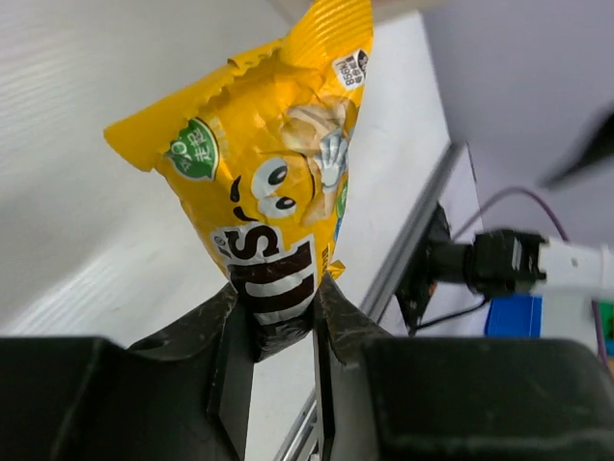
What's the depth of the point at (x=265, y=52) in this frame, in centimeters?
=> 8.4 centimeters
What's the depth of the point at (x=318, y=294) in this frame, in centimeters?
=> 11.2 centimeters
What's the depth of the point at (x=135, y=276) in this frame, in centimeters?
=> 22.4 centimeters
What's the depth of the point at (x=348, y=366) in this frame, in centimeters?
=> 4.2 centimeters
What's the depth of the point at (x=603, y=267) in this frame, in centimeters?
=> 43.8 centimeters
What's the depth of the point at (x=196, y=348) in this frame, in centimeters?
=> 7.1 centimeters
